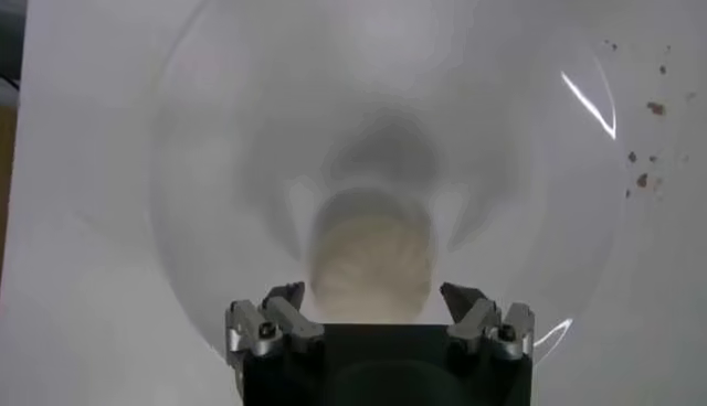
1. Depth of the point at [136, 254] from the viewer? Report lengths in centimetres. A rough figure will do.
Roughly 24 cm.
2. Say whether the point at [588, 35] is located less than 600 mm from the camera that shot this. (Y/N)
Y
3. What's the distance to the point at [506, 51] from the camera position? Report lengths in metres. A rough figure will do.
0.25 m.
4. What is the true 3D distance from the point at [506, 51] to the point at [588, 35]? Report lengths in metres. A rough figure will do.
approx 0.07 m
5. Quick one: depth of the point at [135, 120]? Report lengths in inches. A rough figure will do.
Its depth is about 9 in.
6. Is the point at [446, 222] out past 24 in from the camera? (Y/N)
N
